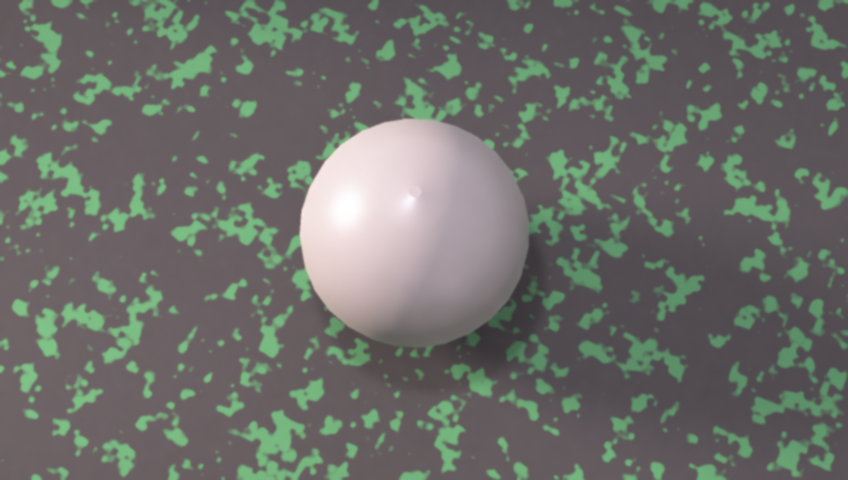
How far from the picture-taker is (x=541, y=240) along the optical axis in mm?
512

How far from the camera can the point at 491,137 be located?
0.525 meters

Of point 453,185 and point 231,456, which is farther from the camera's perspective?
point 231,456

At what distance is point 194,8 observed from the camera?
0.541 meters

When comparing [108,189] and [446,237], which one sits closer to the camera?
[446,237]

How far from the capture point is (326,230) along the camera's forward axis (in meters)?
0.450

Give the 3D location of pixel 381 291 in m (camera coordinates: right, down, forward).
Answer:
(-0.013, 0.015, 0.444)

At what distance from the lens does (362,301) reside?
449 millimetres

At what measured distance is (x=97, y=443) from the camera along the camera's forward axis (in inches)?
19.20

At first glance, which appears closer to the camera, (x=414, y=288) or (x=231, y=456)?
(x=414, y=288)

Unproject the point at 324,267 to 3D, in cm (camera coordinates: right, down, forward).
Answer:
(-3.0, 0.8, 45.3)

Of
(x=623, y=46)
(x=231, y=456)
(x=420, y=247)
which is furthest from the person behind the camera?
(x=623, y=46)

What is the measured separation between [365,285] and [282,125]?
102mm

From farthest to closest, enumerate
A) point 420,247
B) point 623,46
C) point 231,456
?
point 623,46, point 231,456, point 420,247

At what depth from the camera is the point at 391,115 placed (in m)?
0.527

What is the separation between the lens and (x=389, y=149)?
0.449 m

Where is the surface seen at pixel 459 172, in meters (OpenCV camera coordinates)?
(0.011, -0.020, 0.446)

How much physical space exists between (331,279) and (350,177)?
0.031 m

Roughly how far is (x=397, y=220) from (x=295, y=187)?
3.48 inches

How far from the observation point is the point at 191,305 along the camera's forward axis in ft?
1.652

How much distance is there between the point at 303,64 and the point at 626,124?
11.6 centimetres

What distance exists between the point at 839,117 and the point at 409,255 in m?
0.182
